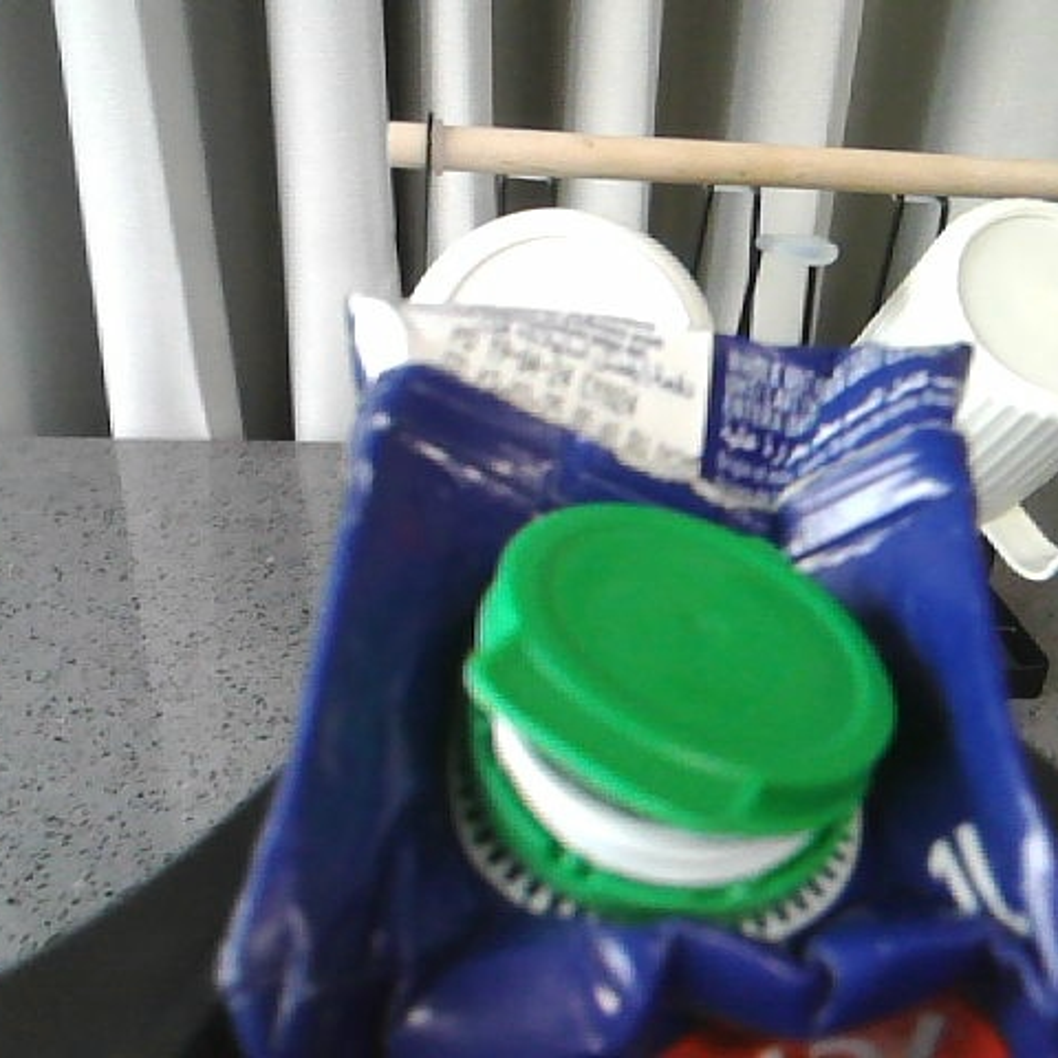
**Question:** When pixel columns are numbered from the left, which object has the smaller column index, the cup or the green cap at (x=660, y=651)?
1. the green cap
2. the cup
**Answer:** 1. the green cap

**Question:** A sideways reach starts at the green cap at (x=660, y=651) and ends at the cup. Which image direction is that, right or left?
1. right
2. left
**Answer:** 1. right

**Question:** A list sorted from nearest to farthest from the camera puts the green cap at (x=660, y=651) before the cup. Is that order wrong or correct?
1. correct
2. wrong
**Answer:** 1. correct

